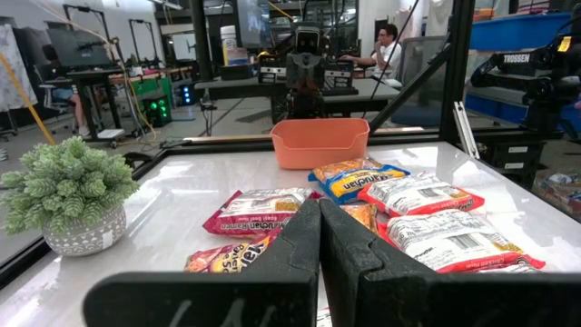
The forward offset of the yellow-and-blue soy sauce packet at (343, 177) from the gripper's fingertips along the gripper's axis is 14.4 in.
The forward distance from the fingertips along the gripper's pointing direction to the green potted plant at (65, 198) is 8.1 in.
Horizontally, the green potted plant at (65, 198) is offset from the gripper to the left.
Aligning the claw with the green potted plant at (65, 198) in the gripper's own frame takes 10.8 in left and 3.7 in down.
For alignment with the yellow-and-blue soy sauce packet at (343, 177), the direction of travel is right.
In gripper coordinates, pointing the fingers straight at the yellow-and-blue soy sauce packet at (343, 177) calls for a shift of 2.9 in right and 5.2 in down.
